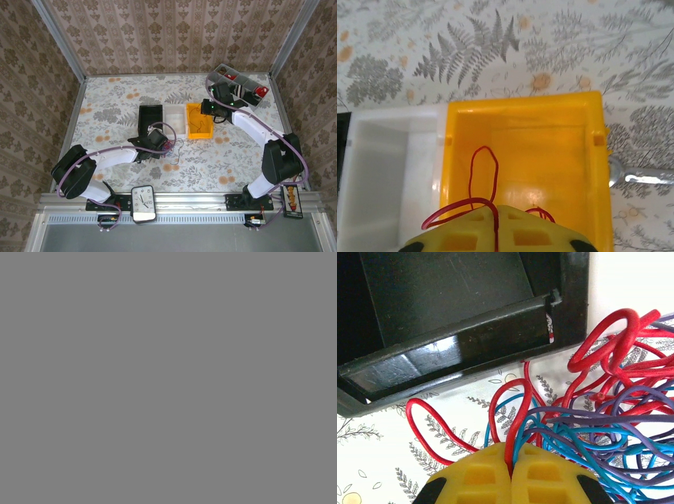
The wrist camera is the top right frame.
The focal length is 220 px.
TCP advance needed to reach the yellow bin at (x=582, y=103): 3 inches
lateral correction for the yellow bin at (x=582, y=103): right
